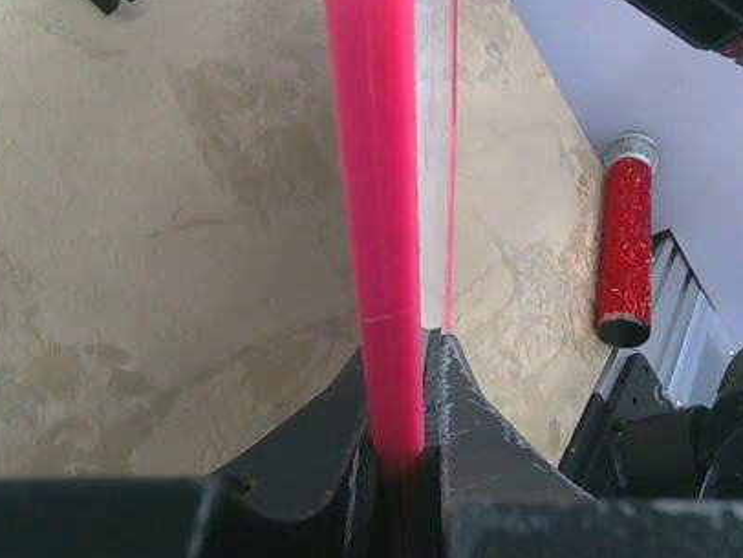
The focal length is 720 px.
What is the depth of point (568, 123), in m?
0.636
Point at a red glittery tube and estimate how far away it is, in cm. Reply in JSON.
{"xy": [632, 156], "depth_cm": 64.8}
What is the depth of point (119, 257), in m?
0.266
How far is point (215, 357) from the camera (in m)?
0.282
